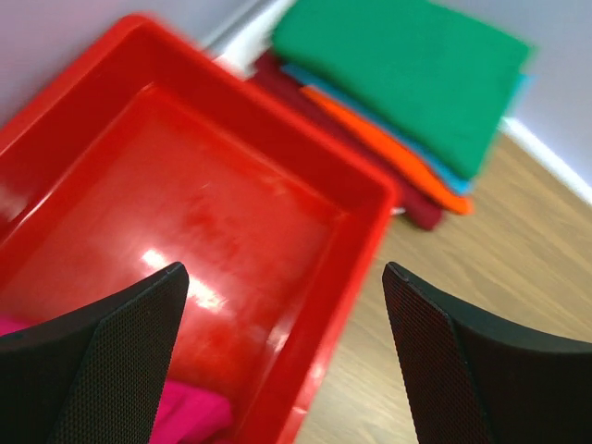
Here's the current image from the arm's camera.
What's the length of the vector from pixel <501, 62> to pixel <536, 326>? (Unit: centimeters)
32.3 centimeters
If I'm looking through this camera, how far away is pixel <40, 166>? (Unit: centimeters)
28.9 centimeters
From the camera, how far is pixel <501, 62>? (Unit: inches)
16.1 inches
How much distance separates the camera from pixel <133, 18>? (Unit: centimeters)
30.4 centimeters
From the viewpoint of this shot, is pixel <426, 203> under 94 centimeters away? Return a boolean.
true
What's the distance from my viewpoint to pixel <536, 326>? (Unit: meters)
0.452 meters
